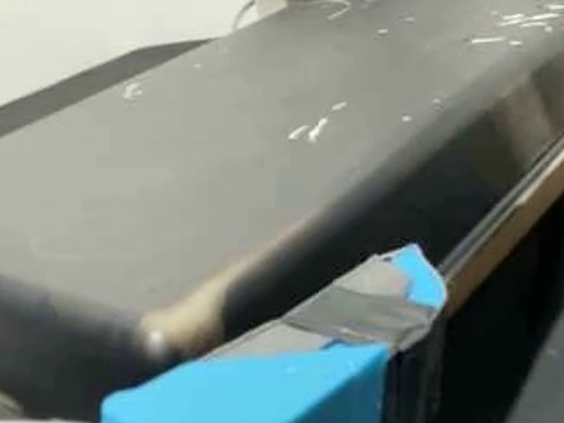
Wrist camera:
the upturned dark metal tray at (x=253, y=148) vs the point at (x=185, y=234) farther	upturned dark metal tray at (x=253, y=148)
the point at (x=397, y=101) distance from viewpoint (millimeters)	288
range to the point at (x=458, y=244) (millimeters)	264
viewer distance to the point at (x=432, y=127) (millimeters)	262
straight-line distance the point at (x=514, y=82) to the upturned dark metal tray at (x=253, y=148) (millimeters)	104
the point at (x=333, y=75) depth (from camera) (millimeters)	346
